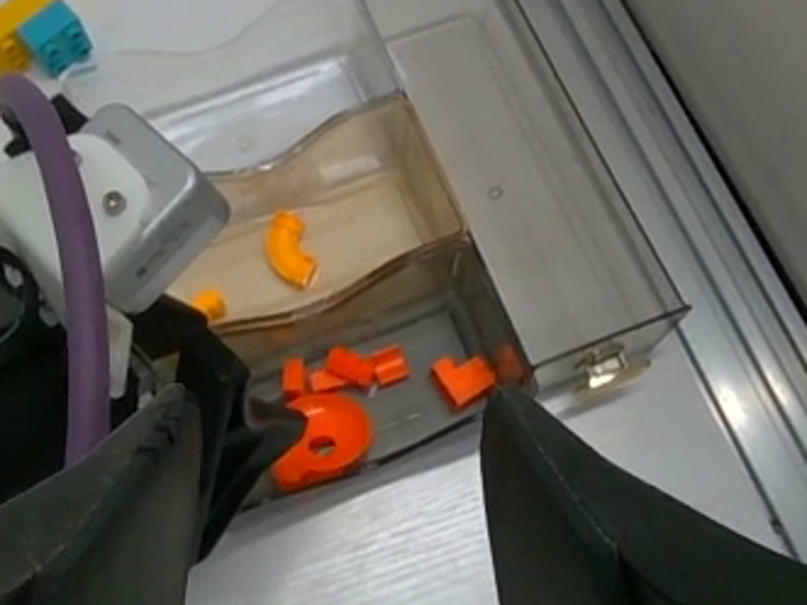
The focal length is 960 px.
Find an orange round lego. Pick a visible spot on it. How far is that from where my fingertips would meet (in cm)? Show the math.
Where the fingertips would meet: pixel (337, 409), depth: about 14.9 cm
Orange round lego: pixel (335, 440), depth: about 45.4 cm
Forward = object depth - fingertip depth = 45.4 - 14.9 = 30.5 cm
Right of the fingertips: about -0.5 cm
Down from the fingertips: about 6.3 cm
Total distance = sqrt(forward^2 + right^2 + down^2) = sqrt(30.5^2 + (-0.5)^2 + 6.3^2) = 31.1 cm
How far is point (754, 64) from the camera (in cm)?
51.0
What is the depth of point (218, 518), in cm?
34.4
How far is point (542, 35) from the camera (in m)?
0.573
